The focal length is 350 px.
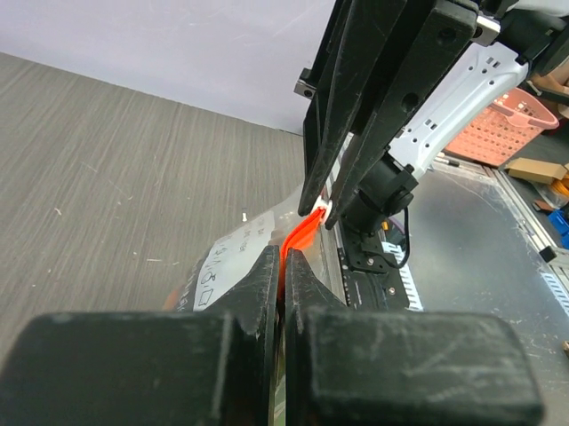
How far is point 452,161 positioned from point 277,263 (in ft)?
3.022

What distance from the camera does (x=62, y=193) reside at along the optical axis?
1.502 feet

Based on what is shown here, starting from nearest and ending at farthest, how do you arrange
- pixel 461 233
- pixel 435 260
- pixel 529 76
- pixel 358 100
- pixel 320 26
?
1. pixel 358 100
2. pixel 529 76
3. pixel 435 260
4. pixel 320 26
5. pixel 461 233

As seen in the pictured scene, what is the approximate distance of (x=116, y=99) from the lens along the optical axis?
2.062 ft

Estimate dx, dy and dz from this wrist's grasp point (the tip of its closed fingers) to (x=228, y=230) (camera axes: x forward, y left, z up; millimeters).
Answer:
(362, 81, -7)

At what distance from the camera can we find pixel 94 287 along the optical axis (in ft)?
1.275

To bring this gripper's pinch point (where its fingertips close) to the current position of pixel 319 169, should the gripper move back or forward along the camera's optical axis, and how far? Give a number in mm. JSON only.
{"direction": "forward", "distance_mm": 40}

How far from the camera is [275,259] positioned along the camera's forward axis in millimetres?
126

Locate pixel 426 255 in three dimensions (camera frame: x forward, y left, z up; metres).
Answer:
(0.625, -0.255, -0.074)

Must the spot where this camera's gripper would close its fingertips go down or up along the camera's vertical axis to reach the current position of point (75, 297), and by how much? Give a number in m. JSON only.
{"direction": "down", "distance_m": 0.074}

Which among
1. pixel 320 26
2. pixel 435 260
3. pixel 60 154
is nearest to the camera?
pixel 60 154

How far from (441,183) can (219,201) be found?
55.1 cm

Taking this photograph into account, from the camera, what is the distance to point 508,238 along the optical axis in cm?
75.8

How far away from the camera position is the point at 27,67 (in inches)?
23.84

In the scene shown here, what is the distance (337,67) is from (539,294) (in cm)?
70.4

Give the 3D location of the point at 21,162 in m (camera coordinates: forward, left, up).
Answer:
(0.468, 0.357, 0.070)

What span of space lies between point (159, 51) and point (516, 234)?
0.855 m

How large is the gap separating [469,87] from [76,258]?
538 mm

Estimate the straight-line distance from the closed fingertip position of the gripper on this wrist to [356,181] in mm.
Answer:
67

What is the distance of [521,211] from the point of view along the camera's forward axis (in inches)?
34.03

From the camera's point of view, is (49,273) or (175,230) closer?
(49,273)

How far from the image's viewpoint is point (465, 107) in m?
0.458

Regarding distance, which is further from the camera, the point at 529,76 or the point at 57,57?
the point at 57,57

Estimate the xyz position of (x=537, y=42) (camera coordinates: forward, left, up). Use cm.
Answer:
(41.2, -30.2, 20.6)

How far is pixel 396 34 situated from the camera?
0.170 metres

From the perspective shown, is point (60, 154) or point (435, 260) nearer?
point (60, 154)

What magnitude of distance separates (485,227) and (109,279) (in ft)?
2.405
